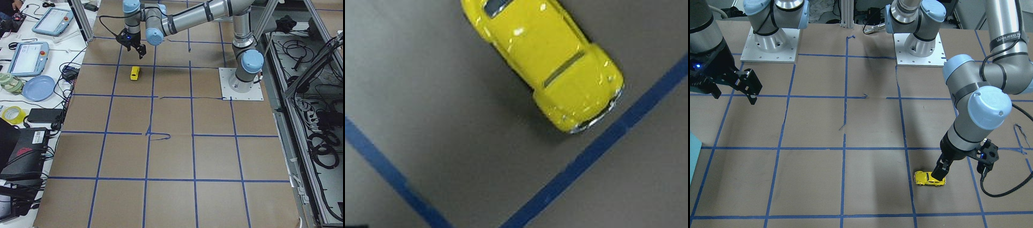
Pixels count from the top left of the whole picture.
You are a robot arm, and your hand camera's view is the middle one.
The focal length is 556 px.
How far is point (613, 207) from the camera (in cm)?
34.5
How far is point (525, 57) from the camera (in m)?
0.30
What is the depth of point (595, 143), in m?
0.34
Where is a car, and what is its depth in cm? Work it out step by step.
Pixel: (542, 43)
Endpoints: (510, 66), (569, 17)
Apparent size = sqrt((569 - 510)^2 + (66 - 17)^2) = 77 px
Actual size: about 4.2 cm
Depth = focal length * actual size / apparent size = 556 * 4.2 / 77 = 30.3 cm
